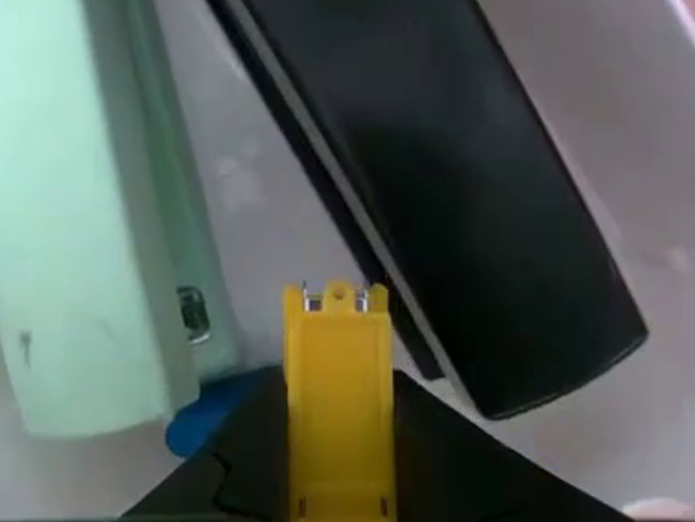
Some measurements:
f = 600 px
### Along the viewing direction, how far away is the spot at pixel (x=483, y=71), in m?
0.093 m.

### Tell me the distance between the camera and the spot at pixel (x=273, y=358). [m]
0.149 m.

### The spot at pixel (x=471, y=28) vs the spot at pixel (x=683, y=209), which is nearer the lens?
The spot at pixel (x=471, y=28).

